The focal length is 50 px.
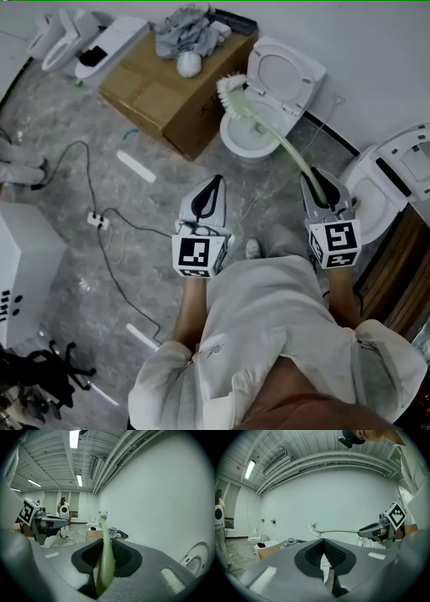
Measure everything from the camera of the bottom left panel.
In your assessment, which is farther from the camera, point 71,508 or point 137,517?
point 71,508

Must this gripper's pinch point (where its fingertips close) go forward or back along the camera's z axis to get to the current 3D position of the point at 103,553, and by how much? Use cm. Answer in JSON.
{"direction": "back", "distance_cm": 2.2}

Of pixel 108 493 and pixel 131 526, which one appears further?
pixel 108 493

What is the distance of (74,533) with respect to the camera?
81.67 inches

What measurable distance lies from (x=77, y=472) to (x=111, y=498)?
193.7 centimetres

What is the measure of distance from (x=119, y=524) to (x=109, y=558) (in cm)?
120.4

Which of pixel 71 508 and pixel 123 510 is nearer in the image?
pixel 123 510

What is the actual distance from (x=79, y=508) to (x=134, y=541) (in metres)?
3.819

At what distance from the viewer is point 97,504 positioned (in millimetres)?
3673

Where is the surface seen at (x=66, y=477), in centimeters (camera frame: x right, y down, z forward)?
(-207.9, -188.6, 181.0)

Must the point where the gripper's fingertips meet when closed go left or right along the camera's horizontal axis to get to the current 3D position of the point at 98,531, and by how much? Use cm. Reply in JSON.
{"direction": "left", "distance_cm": 19.9}

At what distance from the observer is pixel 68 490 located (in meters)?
3.076

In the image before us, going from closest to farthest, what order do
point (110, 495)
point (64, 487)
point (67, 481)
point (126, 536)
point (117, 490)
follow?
point (126, 536), point (117, 490), point (110, 495), point (67, 481), point (64, 487)

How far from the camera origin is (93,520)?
9.991 ft

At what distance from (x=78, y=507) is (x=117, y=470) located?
333.7 cm

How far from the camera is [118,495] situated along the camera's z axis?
132.5 cm

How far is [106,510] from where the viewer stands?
1.997 metres

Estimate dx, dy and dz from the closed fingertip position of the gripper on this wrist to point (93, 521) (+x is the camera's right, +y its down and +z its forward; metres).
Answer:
(-0.773, 0.354, 2.845)

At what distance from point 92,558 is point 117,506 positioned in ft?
4.427

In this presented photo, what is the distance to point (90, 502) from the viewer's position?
3.615 meters

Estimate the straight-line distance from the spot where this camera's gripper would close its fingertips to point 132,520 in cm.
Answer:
90.2

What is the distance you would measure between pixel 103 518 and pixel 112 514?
4.211 feet

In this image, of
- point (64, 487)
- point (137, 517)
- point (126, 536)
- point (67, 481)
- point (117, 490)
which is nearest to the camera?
point (137, 517)

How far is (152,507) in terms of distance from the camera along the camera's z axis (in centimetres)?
55.3

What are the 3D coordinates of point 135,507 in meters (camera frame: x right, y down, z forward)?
(0.501, -0.128, 0.823)

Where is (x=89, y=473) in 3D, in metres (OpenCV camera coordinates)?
(-0.775, -1.793, 1.793)

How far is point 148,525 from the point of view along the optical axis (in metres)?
0.585
